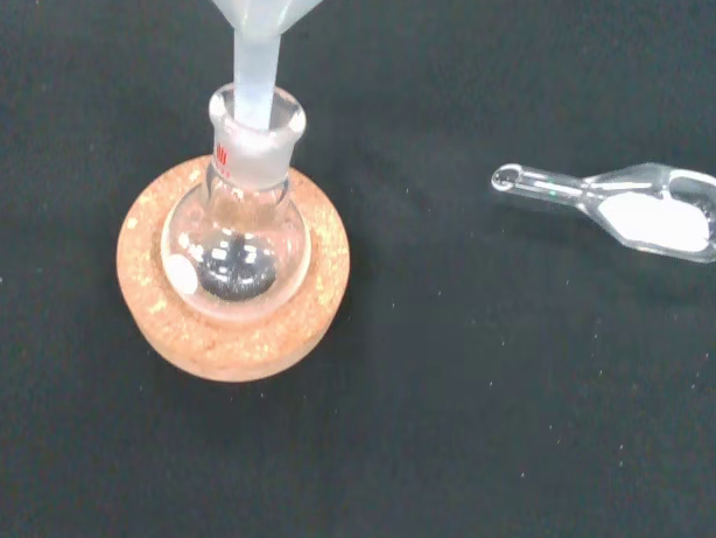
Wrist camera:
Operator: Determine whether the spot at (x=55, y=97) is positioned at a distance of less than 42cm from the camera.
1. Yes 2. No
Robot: 1. Yes
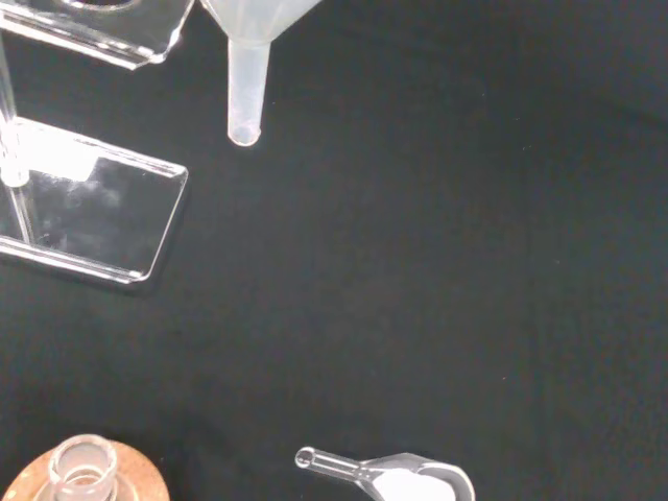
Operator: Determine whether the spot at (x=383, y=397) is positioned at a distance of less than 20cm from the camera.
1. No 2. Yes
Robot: 1. No
